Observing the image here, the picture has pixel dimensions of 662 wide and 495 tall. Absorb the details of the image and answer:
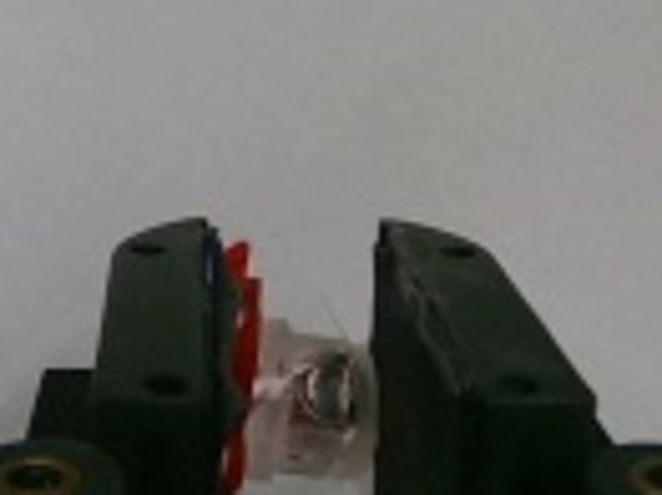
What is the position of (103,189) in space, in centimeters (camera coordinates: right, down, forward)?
(-3.2, -0.8, 15.3)

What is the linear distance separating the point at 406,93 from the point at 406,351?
8.6cm

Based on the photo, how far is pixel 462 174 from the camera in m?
0.167

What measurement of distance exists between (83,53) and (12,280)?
4.3cm

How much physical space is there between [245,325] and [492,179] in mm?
73

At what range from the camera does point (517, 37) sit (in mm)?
187

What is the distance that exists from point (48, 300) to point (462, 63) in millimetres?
79

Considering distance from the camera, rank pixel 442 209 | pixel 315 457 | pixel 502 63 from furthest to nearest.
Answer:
pixel 502 63, pixel 442 209, pixel 315 457

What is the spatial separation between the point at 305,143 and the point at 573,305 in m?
0.045

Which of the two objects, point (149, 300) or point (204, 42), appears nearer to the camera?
point (149, 300)

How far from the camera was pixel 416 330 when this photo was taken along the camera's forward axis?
9.4 centimetres

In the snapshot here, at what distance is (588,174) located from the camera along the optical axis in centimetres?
17.2

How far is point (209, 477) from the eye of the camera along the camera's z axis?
81 mm

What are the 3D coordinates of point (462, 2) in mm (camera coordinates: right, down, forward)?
(21, -41, 189)

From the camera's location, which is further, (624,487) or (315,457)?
(315,457)

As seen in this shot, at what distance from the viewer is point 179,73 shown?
168 millimetres

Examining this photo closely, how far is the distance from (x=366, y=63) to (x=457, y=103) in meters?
0.016

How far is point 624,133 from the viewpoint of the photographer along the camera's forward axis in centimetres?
17.8

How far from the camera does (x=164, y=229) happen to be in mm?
108

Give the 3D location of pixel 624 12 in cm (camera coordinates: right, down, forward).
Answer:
(4.9, -4.0, 19.5)

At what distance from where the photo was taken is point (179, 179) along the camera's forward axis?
0.156 meters

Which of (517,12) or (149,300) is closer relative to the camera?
(149,300)

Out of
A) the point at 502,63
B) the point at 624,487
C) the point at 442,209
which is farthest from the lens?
the point at 502,63
